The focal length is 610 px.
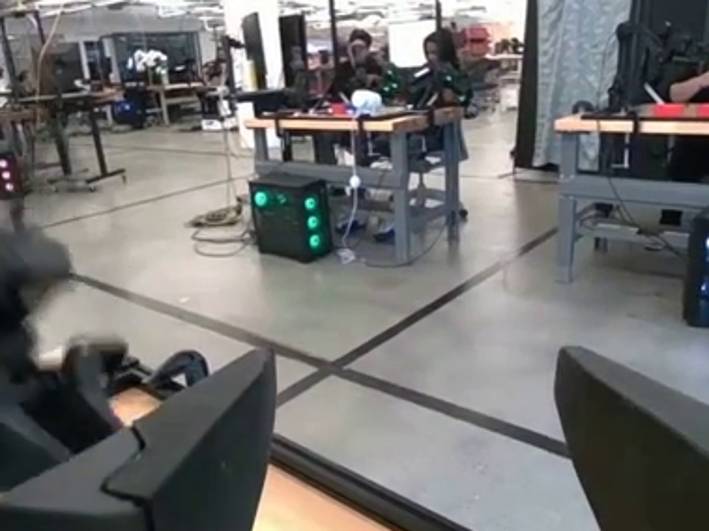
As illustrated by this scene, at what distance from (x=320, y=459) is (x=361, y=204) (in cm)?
330.1

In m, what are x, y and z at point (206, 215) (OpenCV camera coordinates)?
(-1.135, -0.381, 4.703)

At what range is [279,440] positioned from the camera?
580mm

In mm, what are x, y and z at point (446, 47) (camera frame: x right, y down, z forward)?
(591, -1402, 3906)

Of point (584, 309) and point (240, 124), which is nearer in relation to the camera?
point (584, 309)

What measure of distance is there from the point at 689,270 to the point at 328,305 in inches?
65.77

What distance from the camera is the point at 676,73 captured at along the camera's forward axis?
2928mm

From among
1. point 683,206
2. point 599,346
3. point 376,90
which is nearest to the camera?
point 599,346

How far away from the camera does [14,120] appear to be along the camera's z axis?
5.51 m

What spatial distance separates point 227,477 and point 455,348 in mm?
2555

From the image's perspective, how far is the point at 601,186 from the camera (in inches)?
115.87

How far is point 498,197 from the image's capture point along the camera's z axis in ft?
15.99

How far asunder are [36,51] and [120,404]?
5.71 metres

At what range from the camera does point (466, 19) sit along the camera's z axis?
5.62 m

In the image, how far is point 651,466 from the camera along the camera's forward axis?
76mm

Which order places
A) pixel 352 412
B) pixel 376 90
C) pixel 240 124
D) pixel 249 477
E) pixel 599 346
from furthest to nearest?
pixel 240 124
pixel 376 90
pixel 599 346
pixel 352 412
pixel 249 477

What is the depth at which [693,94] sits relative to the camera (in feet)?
9.31

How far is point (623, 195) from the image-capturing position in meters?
2.87

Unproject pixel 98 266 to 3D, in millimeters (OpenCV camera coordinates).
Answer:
(-1647, 7, 3930)

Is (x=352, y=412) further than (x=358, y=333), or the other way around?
(x=358, y=333)

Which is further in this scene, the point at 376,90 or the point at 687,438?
the point at 376,90

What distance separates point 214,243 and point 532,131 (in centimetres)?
309.3

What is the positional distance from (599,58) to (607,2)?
1.367ft
